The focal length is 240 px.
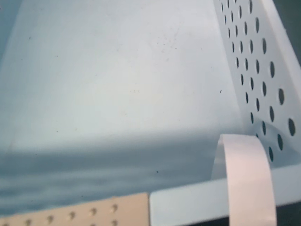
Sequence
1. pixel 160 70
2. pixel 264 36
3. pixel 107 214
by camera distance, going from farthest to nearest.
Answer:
pixel 160 70
pixel 264 36
pixel 107 214

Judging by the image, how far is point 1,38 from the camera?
245 mm

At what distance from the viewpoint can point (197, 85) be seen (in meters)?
0.20

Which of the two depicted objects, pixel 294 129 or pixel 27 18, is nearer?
pixel 294 129

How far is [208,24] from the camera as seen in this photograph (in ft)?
0.73

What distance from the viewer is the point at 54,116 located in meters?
0.20

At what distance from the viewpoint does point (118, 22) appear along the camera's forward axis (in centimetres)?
24.3

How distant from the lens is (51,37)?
247 mm

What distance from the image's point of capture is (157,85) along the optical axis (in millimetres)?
202

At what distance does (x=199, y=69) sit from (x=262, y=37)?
0.265ft

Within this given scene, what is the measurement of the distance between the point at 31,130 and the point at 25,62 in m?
0.07

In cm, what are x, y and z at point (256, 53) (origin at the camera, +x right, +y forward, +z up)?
(6.4, 13.4, 3.4)

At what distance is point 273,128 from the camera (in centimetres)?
11.6

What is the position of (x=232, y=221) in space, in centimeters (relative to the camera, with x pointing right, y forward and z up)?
(2.4, 6.5, -2.9)

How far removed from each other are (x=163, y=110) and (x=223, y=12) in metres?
0.10

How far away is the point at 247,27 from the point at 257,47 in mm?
20

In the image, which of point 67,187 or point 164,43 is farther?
point 164,43

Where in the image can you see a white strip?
(251, 225)
